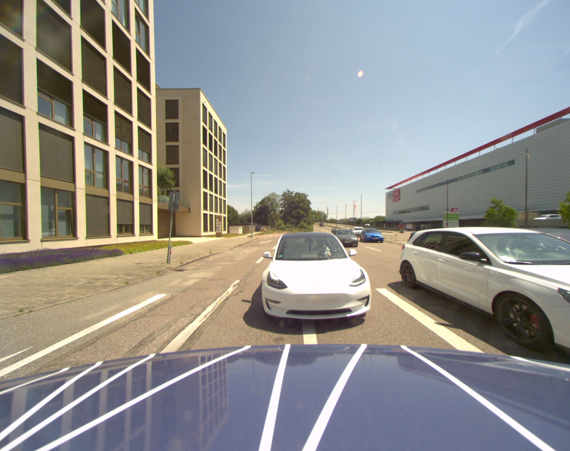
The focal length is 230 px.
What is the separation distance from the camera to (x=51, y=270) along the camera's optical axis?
9.36m

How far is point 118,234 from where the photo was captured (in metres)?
19.1

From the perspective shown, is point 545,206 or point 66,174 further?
point 545,206

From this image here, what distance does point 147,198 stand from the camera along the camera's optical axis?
22.4 metres

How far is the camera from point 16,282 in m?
7.46

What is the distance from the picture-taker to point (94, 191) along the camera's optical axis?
53.6 feet

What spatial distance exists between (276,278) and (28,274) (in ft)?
34.4

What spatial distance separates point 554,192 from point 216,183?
82918mm

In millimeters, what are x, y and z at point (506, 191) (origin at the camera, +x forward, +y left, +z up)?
(70313, -69682, 10647)

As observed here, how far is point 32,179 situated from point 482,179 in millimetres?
108201

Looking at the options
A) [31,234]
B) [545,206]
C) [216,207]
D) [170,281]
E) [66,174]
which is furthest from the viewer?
[545,206]

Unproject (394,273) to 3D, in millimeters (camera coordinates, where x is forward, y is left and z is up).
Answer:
(7670, -3786, -1659)

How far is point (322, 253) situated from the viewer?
5.76 meters

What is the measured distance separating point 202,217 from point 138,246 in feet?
60.1

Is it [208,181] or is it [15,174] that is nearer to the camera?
[15,174]

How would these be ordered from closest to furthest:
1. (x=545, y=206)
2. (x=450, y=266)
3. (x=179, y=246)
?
(x=450, y=266)
(x=179, y=246)
(x=545, y=206)

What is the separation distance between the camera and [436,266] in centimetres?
426

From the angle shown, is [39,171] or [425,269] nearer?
[425,269]

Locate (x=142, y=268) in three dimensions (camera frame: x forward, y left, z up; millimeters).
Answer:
(10282, 6464, -1946)

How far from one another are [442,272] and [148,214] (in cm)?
2480

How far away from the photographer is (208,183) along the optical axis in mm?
38335

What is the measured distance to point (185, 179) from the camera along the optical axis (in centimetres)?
3547

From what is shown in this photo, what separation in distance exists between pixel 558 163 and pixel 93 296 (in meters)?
91.0
